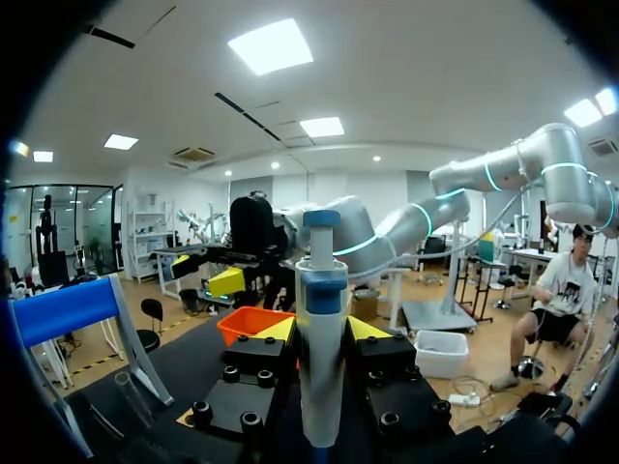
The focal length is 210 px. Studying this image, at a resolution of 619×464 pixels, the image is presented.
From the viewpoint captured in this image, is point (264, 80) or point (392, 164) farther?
point (392, 164)

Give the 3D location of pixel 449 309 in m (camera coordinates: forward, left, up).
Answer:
(1.944, -1.512, -0.795)

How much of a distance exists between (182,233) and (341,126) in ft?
14.805

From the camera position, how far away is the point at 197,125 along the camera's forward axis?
7.433ft

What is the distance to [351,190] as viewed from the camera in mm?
5209

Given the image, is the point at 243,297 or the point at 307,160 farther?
the point at 307,160

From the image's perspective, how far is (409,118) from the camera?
2369mm

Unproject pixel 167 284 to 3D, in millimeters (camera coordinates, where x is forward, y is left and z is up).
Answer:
(3037, 2840, -814)

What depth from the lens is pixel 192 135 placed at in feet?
8.373

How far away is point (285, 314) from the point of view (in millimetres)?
575

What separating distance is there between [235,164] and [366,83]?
3.471m

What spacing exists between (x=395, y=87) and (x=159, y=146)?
3.798m

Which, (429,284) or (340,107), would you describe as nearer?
(340,107)

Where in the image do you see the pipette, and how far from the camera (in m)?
[321,367], 0.093 m

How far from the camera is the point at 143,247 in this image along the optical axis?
3.173 meters

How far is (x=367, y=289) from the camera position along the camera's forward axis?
7.862ft

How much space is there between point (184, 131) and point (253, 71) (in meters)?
1.791

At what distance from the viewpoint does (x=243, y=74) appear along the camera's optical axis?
4.694ft
